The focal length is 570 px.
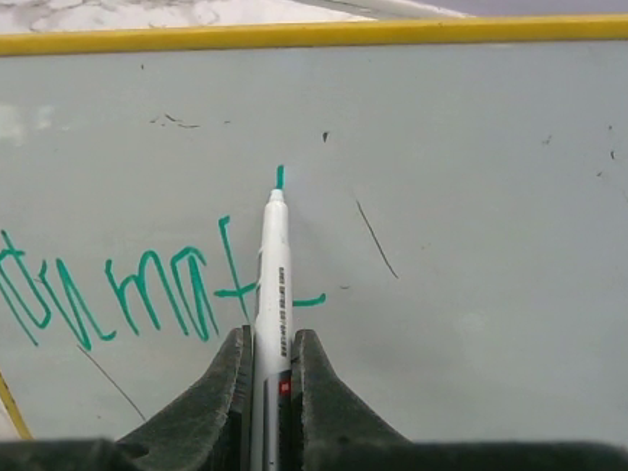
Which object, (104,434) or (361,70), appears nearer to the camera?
(361,70)

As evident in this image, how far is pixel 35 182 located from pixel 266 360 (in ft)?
0.403

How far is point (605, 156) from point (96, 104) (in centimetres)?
15.8

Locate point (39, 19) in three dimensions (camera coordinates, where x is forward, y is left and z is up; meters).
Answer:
(0.579, 0.278, 0.219)

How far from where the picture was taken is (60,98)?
0.182 meters

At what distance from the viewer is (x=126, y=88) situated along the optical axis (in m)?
0.178

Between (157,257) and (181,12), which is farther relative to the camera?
(181,12)

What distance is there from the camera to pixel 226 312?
21.9 cm

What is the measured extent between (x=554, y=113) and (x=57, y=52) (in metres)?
0.150

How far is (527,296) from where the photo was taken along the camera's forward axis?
198mm

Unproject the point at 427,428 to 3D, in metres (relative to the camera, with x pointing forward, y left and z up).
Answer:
(0.233, -0.047, -0.081)

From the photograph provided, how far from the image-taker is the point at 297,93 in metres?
0.174

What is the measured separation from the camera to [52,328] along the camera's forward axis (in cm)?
23.6

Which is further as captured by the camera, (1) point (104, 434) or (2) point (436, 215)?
(1) point (104, 434)

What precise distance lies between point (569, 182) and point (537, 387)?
85mm

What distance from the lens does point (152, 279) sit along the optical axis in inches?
8.47

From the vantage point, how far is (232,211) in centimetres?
19.6

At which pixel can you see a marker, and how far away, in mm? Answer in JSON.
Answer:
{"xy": [271, 273], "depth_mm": 155}
